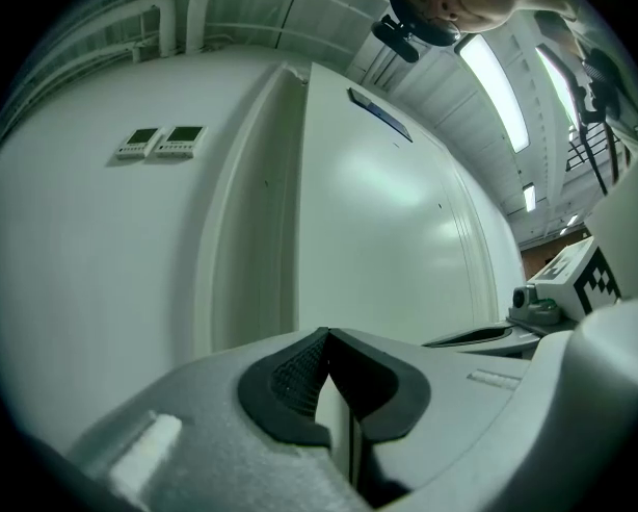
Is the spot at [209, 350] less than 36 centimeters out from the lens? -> Yes
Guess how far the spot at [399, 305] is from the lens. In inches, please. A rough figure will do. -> Close to 8 inches.
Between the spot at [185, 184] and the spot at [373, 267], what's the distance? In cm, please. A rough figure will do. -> About 30 centimeters apart.
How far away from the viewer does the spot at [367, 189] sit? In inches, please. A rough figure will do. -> Roughly 9 inches.
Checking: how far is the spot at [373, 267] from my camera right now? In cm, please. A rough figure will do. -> Estimated at 20 centimeters.
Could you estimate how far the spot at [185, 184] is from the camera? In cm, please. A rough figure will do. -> Roughly 19 centimeters from the viewpoint.
